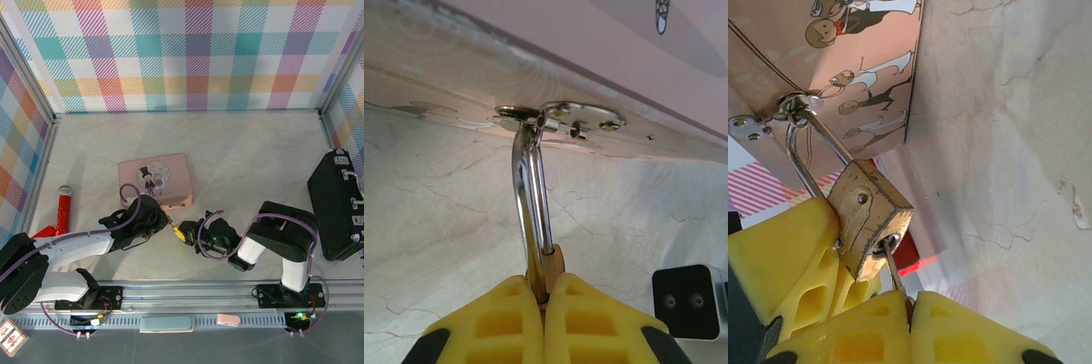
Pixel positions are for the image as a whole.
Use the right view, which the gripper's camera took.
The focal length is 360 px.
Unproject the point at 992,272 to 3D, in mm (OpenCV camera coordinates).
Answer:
(40, 44, 179)

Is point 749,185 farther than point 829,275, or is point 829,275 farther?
point 749,185

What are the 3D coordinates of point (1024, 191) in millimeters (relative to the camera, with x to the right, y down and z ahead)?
(35, 3, 112)

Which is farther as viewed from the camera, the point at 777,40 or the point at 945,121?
the point at 945,121

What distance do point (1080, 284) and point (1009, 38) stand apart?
69mm

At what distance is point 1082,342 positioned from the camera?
0.115m

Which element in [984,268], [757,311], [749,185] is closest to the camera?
[757,311]

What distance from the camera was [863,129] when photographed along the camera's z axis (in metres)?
0.204

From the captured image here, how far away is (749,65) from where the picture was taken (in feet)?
0.382

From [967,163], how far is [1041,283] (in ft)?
0.177

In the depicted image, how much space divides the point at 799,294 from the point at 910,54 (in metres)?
0.102

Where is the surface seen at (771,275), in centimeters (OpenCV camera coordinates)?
(-4.1, 2.8, 10.7)

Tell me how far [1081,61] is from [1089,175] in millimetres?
25

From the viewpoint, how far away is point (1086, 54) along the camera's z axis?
0.066m

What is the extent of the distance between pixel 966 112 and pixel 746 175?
596 mm

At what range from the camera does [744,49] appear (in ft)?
0.359

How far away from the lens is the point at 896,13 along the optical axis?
12.4 cm

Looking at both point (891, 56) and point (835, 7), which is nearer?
point (835, 7)

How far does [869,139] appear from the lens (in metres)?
0.222

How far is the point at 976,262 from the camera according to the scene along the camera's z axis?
20.2 centimetres

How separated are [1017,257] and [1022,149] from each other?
0.178 feet

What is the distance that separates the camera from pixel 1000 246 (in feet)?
0.504

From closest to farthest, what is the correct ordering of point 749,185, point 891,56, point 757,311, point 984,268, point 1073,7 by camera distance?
1. point 1073,7
2. point 757,311
3. point 891,56
4. point 984,268
5. point 749,185
